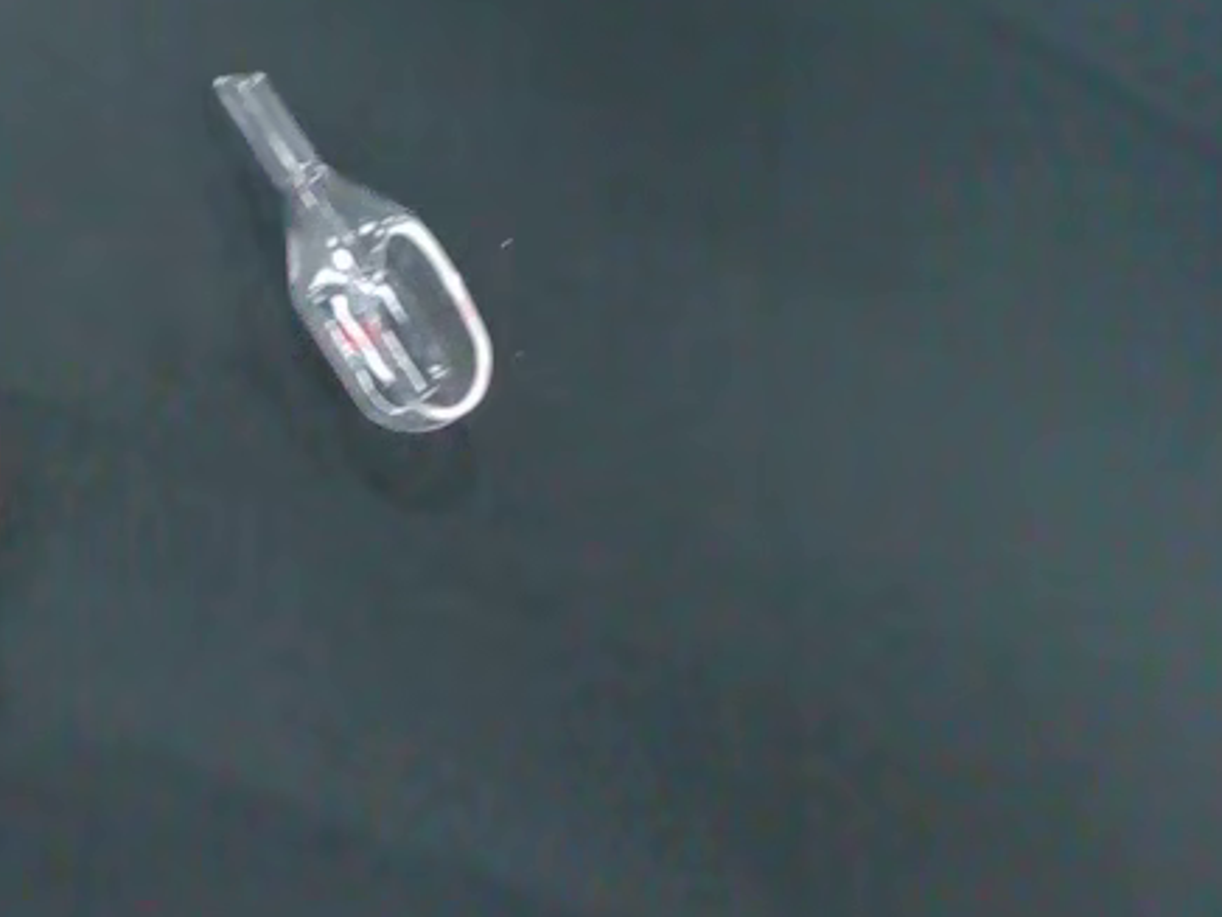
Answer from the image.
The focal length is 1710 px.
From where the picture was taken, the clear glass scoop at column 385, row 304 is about 41cm away.
